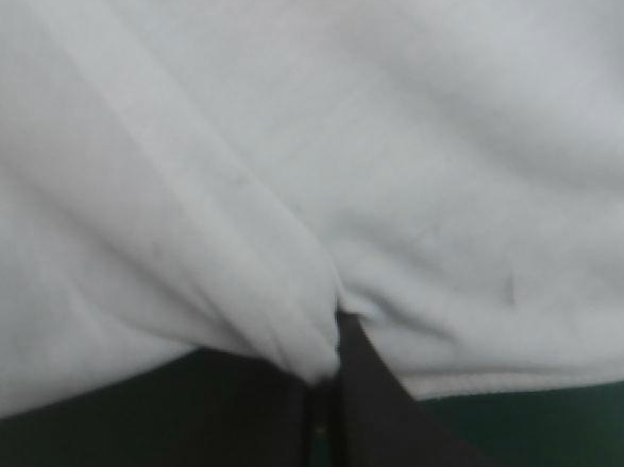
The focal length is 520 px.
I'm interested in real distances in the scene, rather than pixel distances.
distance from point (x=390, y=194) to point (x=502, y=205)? About 0.026m.
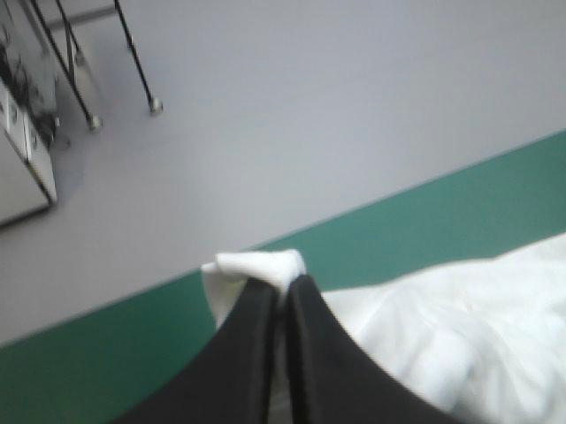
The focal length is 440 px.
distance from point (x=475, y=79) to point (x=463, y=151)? About 0.556m.
